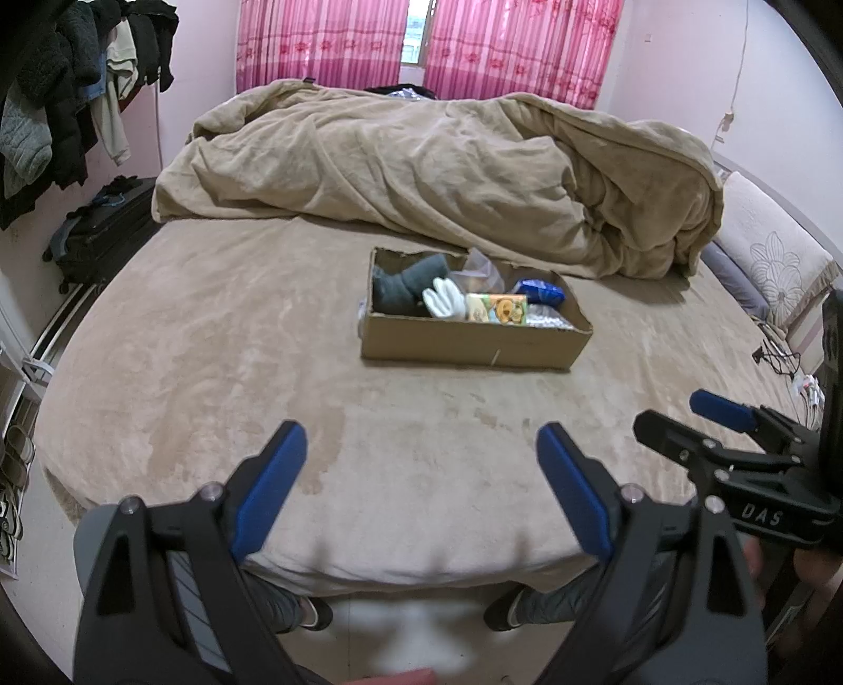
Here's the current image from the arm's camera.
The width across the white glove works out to 1.6 inches.
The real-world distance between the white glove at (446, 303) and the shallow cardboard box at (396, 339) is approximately 2.4 inches.
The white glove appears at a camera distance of 12.2 inches.
